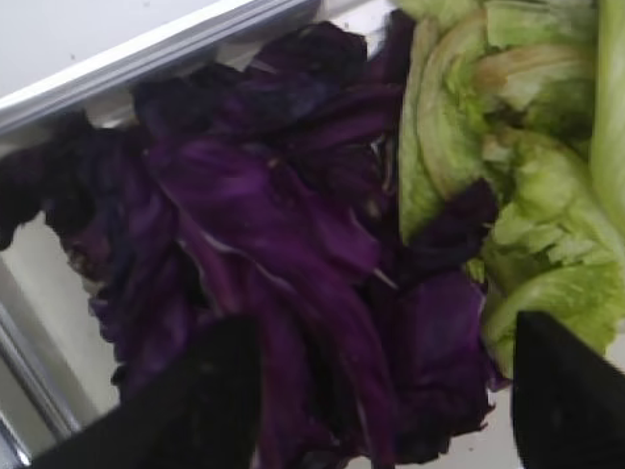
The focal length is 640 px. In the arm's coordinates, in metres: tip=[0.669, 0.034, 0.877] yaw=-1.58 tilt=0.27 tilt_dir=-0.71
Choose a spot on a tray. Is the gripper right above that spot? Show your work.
Tray: pixel (23, 294)
Going straight down, the gripper lands at: (352, 286)
Error right in the picture ≈ -0.090 m
Error up in the picture ≈ -0.005 m
Picture right, in the arm's axes = (cos(yaw), sin(yaw)) = (cos(-1.58), sin(-1.58)) = (-0.009, -1.000)
Picture up, in the arm's axes = (-sin(yaw), cos(yaw)) = (1.000, -0.009)
Move = error right * picture right + error up * picture up = -0.090 * (-0.009, -1.000) + (-0.005) * (1.000, -0.009) = (-0.004, 0.090) m
Target = tip + move = (0.669, 0.034) + (-0.004, 0.090) = (0.665, 0.124) m
Length of the move = sqrt((-0.004)^2 + 0.090^2) = 0.090 m
Lined up (within 0.02 m)? 0.090 >= 0.02, so no
